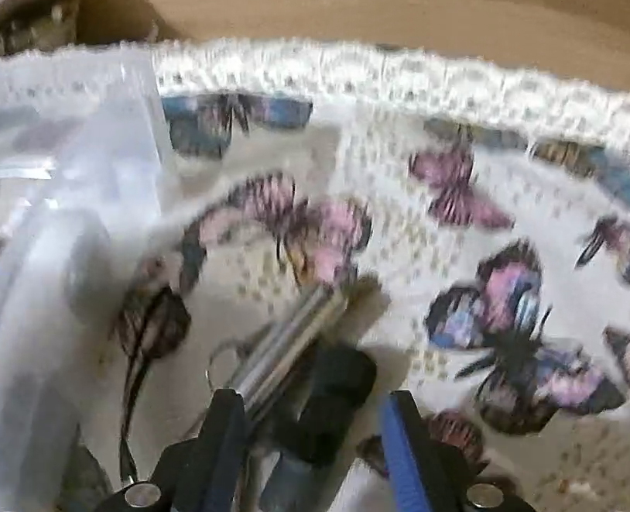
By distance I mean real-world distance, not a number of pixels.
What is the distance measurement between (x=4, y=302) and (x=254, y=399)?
0.299 feet

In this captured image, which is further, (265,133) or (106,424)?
(265,133)

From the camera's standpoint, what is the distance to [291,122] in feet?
0.795

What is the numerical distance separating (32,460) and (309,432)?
0.328ft

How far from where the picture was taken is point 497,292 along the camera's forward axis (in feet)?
0.591

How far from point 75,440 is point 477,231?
0.592 feet

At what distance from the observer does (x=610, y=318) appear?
6.70 inches

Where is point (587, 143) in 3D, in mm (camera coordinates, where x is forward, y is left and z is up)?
(227, -149, 64)

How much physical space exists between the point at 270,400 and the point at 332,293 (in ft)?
0.139

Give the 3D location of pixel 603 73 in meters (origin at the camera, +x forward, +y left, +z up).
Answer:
(0.283, -0.208, 0.136)

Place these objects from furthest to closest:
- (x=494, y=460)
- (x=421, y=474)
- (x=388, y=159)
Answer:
(x=388, y=159), (x=494, y=460), (x=421, y=474)

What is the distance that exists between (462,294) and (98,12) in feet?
1.068

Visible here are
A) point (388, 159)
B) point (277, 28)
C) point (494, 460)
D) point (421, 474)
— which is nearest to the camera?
point (421, 474)

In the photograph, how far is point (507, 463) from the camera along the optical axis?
13.9cm

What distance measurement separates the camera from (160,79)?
0.255 meters

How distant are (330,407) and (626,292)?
0.139 meters

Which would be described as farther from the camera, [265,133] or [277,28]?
[277,28]

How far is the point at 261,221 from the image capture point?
20.4cm

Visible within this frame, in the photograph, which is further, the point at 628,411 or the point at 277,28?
the point at 277,28

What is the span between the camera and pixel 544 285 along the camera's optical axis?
0.594ft

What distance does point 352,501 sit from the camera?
0.444ft

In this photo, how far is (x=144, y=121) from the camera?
6.98 inches

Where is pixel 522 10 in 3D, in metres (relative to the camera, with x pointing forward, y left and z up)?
(0.268, -0.138, 0.166)
